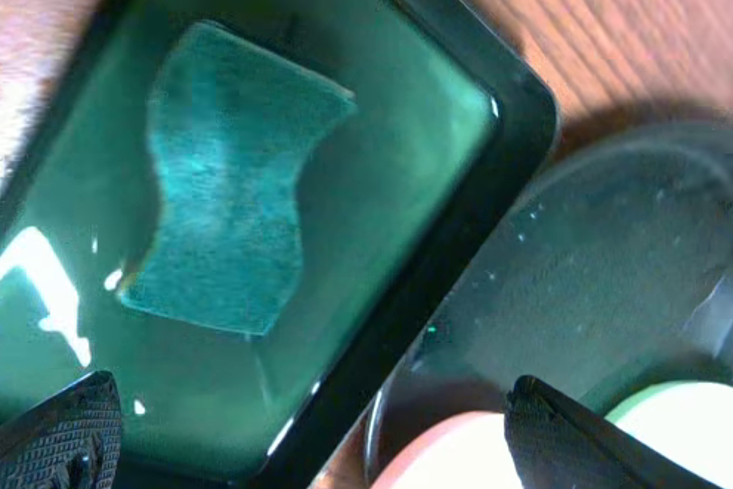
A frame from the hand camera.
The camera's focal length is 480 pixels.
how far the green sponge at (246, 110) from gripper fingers 0.118 meters.
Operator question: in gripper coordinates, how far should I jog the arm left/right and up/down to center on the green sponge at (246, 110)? Left: 0.026 meters; up: 0.034 meters.
